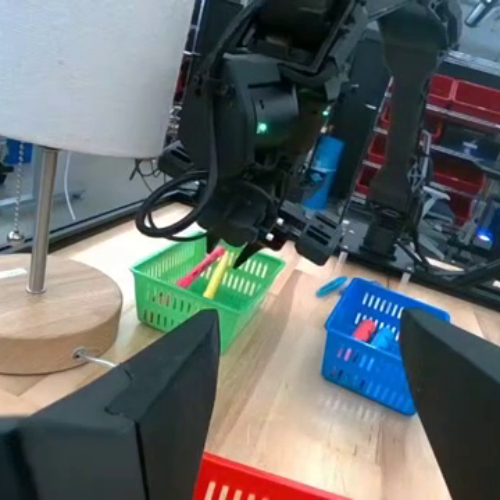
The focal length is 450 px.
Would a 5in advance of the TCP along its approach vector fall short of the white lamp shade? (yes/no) Yes
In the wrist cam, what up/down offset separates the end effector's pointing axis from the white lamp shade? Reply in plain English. A correction of 2.6in up.
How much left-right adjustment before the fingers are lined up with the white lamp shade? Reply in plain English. 5.6in left.
